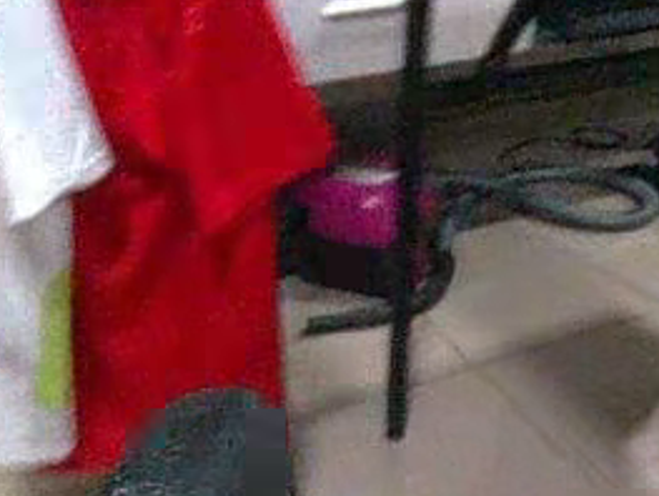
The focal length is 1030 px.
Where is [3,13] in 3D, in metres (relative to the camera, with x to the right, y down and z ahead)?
(-0.216, -0.155, 0.724)

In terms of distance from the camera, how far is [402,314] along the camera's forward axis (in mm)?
1213

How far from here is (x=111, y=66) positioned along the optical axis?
0.799 meters

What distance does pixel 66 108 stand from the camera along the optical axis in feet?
2.498

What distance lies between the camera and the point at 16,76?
29.06 inches

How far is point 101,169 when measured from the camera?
0.785 meters

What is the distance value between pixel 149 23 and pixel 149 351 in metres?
0.310

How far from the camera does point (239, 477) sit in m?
0.080

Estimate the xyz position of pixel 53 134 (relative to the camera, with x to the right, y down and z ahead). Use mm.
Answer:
(-195, -79, 759)

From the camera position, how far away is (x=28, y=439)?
3.108 feet

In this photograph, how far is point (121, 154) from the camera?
82.9 cm

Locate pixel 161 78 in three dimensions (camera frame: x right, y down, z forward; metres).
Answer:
(-0.124, -0.125, 0.796)

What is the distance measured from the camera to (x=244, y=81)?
79.0 centimetres
